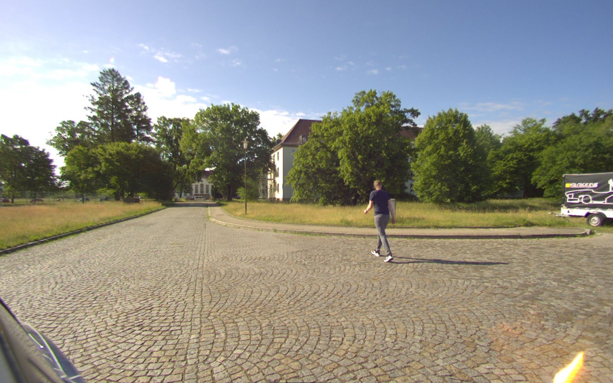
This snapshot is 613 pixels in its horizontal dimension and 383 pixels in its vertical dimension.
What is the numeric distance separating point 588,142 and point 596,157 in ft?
9.55

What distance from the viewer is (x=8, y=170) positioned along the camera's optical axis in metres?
53.7

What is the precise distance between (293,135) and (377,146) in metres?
43.0

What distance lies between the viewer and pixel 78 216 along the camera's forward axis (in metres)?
19.0

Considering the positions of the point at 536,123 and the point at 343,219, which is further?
the point at 536,123

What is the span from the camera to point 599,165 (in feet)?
128

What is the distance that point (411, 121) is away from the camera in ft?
117

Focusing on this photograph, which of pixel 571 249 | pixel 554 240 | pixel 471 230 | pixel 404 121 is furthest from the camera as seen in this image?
pixel 404 121

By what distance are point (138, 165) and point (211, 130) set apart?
46.4 feet

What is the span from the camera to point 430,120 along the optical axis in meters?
42.8

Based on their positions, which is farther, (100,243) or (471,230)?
(471,230)

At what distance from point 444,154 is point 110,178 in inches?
2078

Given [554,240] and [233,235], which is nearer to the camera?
[554,240]

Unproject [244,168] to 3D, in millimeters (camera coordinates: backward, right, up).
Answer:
(-57875, -10470, 3926)

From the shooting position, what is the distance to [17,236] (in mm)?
11224

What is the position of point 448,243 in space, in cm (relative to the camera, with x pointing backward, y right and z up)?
(-954, 440, -155)

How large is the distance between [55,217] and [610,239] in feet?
77.1

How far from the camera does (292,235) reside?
12.5 m

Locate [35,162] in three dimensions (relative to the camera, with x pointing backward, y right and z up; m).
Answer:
(-51.95, -43.48, 4.49)

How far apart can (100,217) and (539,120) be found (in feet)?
273

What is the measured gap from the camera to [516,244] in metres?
9.33

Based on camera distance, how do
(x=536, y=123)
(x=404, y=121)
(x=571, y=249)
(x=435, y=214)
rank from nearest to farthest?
(x=571, y=249)
(x=435, y=214)
(x=404, y=121)
(x=536, y=123)

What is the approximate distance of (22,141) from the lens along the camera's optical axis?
5332 cm
